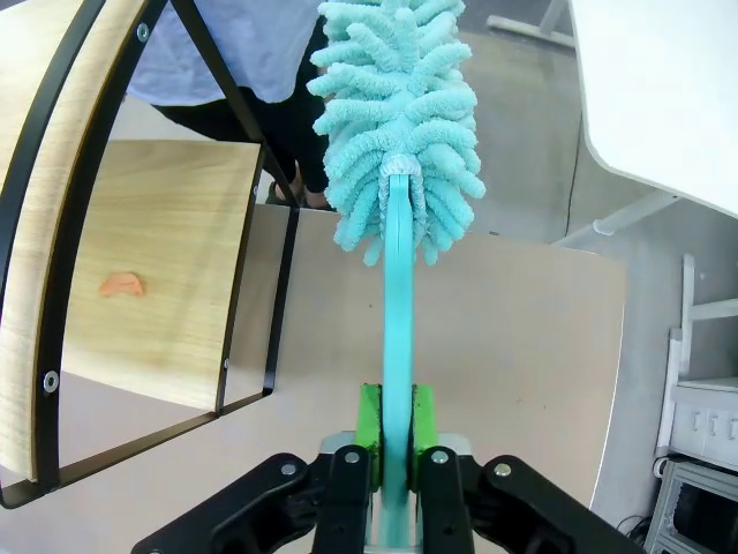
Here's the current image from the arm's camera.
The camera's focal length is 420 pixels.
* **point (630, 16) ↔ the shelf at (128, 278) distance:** 76.2 centimetres
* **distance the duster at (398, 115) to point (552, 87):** 142.3 centimetres
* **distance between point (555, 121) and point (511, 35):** 38.0 centimetres
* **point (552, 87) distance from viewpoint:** 123.3 centimetres
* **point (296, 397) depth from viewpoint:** 44.3 centimetres
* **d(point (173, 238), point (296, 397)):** 21.2 centimetres
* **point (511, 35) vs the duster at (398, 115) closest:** the duster at (398, 115)
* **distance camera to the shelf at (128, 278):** 34.2 centimetres
